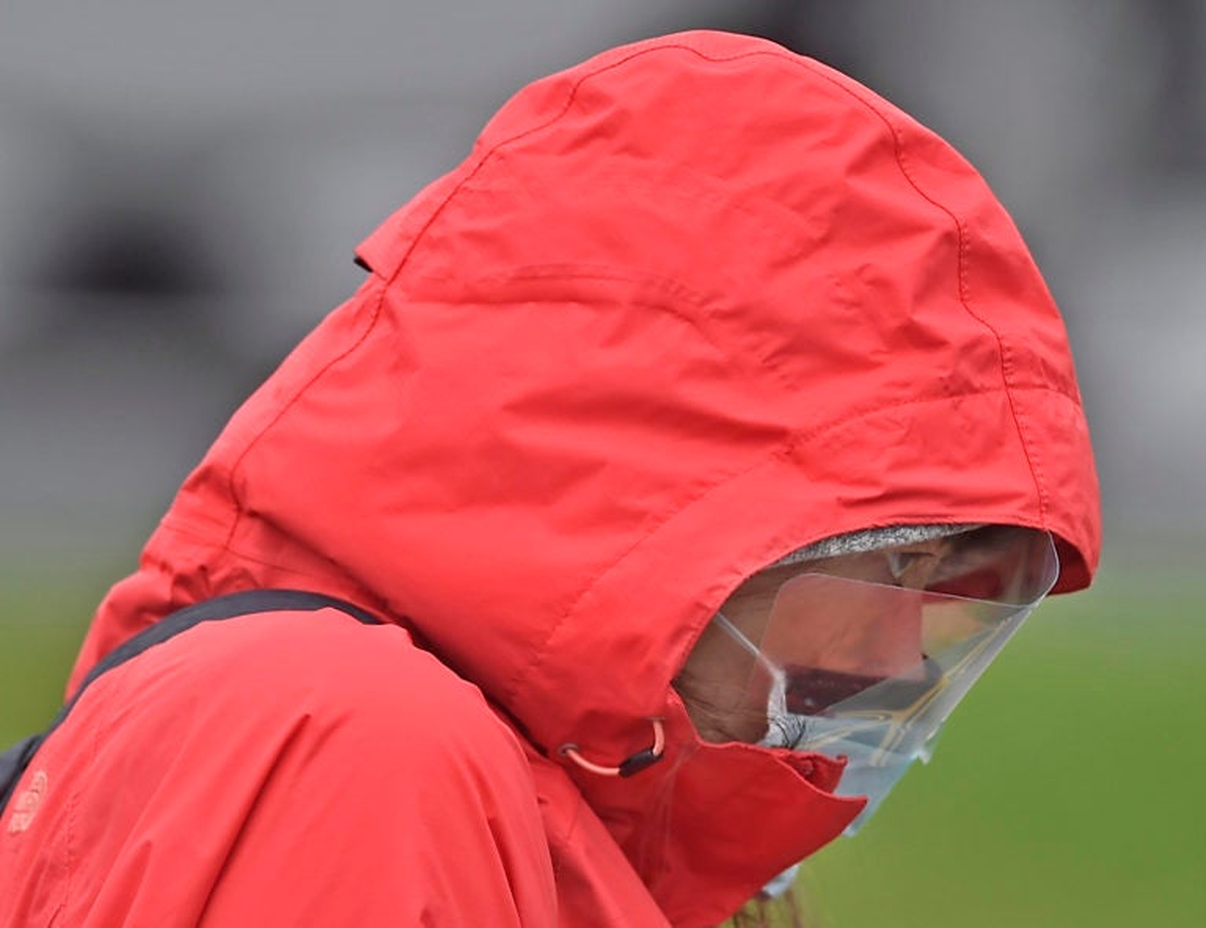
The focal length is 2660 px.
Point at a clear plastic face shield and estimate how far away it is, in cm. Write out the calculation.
Position in the image: (864, 649)
Opposite edges: (694, 721), (1056, 567)
Size in pixels = sqrt((1056 - 694)**2 + (721 - 567)**2) = 393 px
Actual size ~ 16.0 cm
Distance from the camera = focal length * actual size / size in pixels = 2660 * 16.0 / 393 = 108.3 cm
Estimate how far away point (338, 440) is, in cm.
100.5
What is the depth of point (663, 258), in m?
1.003
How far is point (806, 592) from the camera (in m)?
1.037
